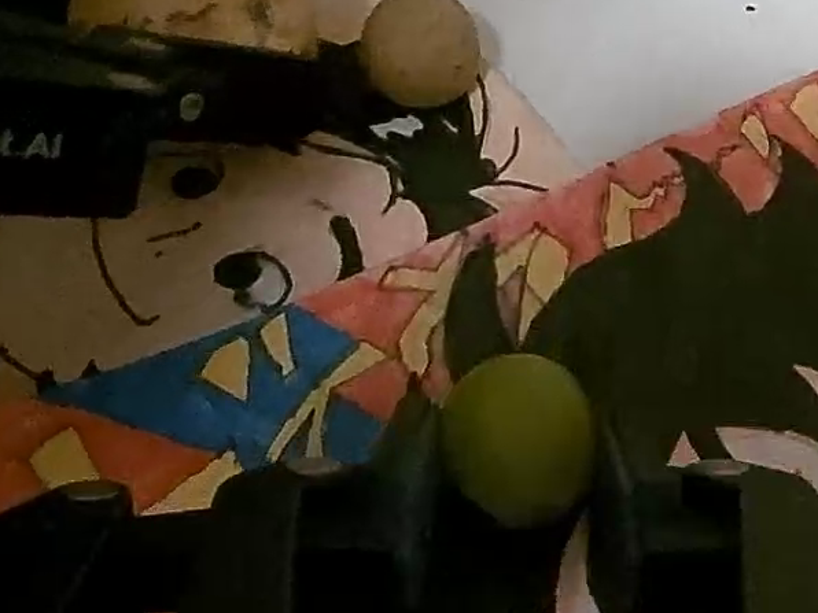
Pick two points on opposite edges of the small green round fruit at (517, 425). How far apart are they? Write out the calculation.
Physical size ≈ 2.4 cm
Opposite edges: (517, 354), (517, 528)
Size in pixels = 528 − 354 = 174 px
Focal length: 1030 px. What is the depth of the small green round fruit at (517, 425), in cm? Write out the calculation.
Depth = focal length × physical size / size in pixels = 1030 × 2.4 / 174 = 14.2 cm
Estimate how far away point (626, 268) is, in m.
0.202
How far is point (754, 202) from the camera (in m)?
0.214
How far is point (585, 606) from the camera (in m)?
0.156
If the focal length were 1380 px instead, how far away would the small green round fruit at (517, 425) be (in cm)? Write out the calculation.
Depth = focal length × physical size / size in pixels = 1380 × 2.4 / 174 = 19.0 cm
